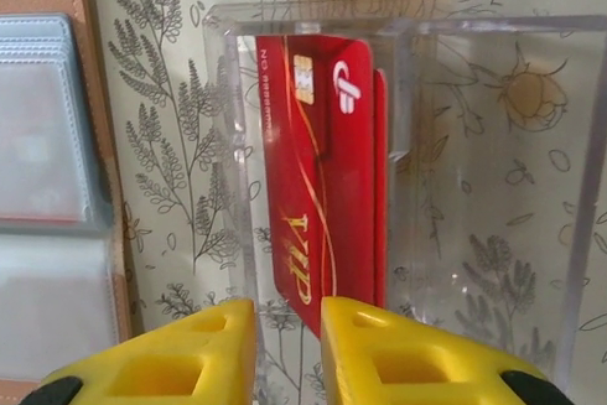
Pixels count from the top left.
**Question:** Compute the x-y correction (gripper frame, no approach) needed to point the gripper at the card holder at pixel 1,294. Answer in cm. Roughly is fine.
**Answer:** Aligning the claw with the card holder at pixel 1,294 in the tool frame takes 10 cm to the left and 5 cm down.

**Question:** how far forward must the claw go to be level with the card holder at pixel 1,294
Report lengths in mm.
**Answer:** Around 63 mm to go.

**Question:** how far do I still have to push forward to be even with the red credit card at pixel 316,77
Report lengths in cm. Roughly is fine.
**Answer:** About 3 cm along the axis.

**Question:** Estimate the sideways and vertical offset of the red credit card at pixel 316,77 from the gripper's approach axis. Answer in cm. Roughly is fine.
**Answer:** The gripper should go 1 cm to the right and 4 cm up.

